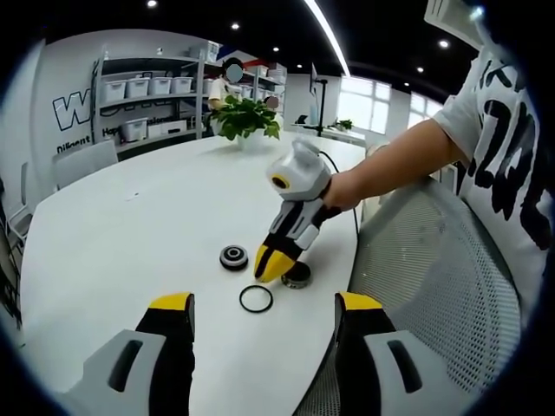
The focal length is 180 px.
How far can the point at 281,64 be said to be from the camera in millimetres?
3919

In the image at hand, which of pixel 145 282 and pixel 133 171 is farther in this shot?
pixel 133 171

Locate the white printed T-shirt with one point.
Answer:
[507,130]

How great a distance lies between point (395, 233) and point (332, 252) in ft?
0.407

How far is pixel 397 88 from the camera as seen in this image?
344.7 cm

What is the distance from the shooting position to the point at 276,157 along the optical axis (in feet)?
2.788

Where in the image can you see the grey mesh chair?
(416, 261)

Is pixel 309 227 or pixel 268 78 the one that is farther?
pixel 268 78

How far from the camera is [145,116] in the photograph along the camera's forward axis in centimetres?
191.2

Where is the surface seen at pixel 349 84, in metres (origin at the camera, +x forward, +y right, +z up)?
(4.092, 2.227, 3.701)

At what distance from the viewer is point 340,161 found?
35.83 inches

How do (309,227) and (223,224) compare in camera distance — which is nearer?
(309,227)

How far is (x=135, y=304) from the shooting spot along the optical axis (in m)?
0.179

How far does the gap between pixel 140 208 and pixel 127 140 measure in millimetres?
2074

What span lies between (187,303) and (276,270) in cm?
15.1

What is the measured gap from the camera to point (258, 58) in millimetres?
3323

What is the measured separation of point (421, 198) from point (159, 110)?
3.082 m

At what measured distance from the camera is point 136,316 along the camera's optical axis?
0.163 metres

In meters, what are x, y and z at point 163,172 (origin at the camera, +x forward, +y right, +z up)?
(0.618, -0.426, 0.153)
